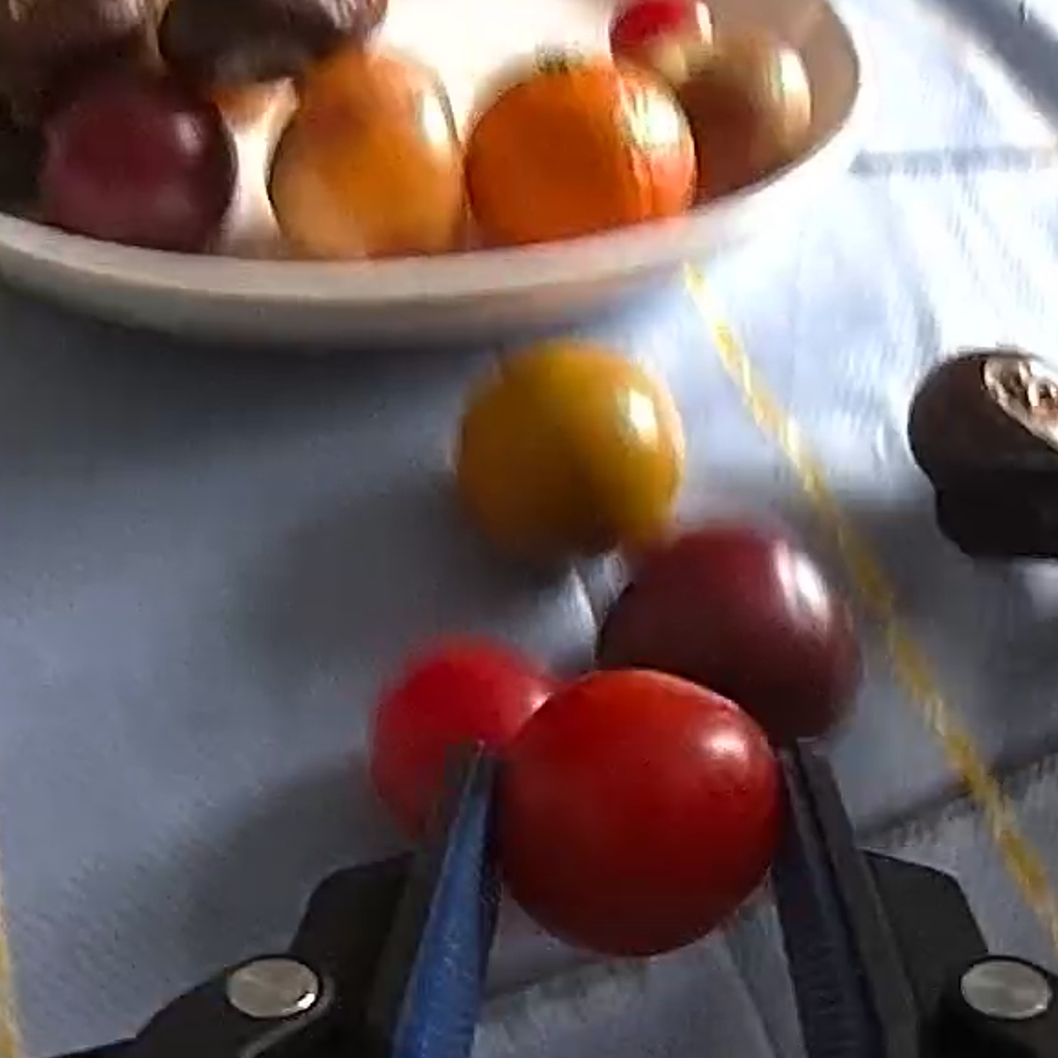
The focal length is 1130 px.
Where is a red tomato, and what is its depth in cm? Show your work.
Location: (634, 794)
Edge pixels: (639, 671), (639, 956)
Size in pixels = 956 - 671 = 285 px
Physical size ≈ 3.0 cm
Depth = focal length * physical size / size in pixels = 1130 * 3.0 / 285 = 11.9 cm
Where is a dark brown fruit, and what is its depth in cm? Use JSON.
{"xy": [54, 13], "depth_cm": 18.6}
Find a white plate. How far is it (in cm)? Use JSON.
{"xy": [471, 22], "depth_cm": 30.1}
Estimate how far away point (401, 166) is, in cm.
19.1
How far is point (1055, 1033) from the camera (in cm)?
6.7
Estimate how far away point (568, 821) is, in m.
0.109
